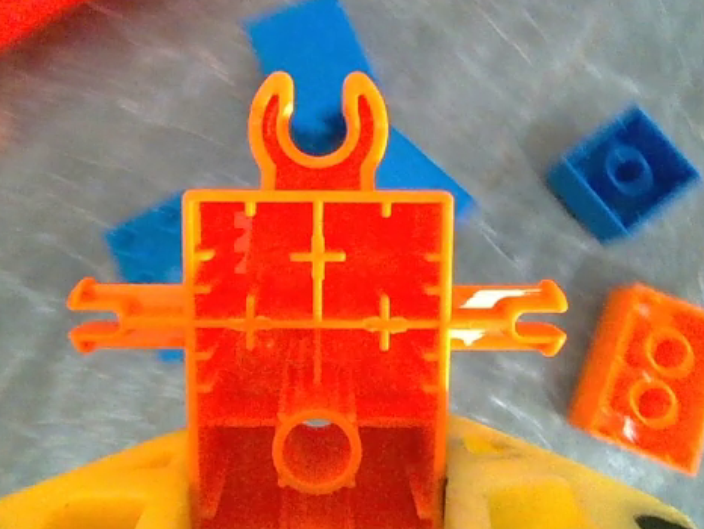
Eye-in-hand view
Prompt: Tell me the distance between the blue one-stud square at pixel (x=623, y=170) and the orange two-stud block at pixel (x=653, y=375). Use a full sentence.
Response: Measured point to point, the blue one-stud square at pixel (x=623, y=170) and the orange two-stud block at pixel (x=653, y=375) are 6.6 cm apart.

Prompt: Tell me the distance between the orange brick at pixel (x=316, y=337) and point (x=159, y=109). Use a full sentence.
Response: Measured point to point, the orange brick at pixel (x=316, y=337) and point (x=159, y=109) are 17.4 cm apart.

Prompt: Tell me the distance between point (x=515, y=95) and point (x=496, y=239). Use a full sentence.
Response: Measured point to point, point (x=515, y=95) and point (x=496, y=239) are 5.4 cm apart.

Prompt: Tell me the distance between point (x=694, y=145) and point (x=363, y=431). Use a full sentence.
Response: Measured point to point, point (x=694, y=145) and point (x=363, y=431) are 19.9 cm apart.

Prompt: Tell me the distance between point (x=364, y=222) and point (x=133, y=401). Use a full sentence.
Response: Measured point to point, point (x=364, y=222) and point (x=133, y=401) are 16.2 cm apart.

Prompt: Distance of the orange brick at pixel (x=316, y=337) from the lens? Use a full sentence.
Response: The distance between the lens and the orange brick at pixel (x=316, y=337) is 7.1 cm.

